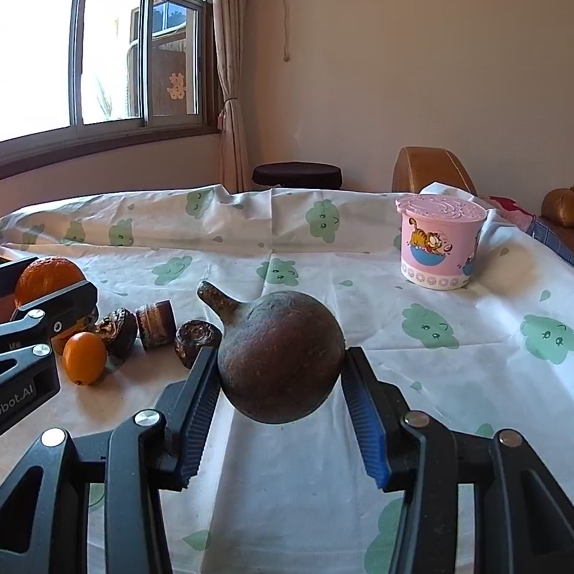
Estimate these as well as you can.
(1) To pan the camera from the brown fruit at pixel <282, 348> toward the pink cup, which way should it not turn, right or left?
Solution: left
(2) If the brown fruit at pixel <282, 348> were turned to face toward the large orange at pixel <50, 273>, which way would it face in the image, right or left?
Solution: left
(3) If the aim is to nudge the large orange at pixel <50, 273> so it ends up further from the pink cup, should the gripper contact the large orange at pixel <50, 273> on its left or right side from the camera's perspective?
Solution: right
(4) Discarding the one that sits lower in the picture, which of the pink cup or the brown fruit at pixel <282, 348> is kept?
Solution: the pink cup
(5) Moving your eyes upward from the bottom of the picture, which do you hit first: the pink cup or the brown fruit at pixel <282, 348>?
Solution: the brown fruit
